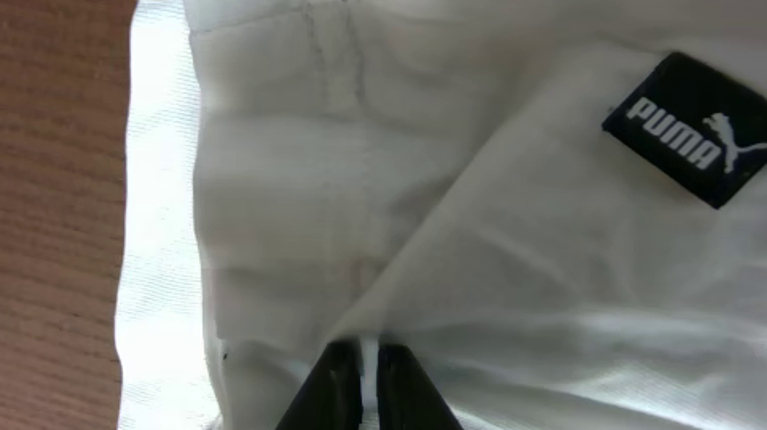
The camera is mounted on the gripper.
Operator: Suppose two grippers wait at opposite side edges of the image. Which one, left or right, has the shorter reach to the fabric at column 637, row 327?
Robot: Right.
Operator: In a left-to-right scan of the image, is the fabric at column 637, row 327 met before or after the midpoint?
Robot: After.
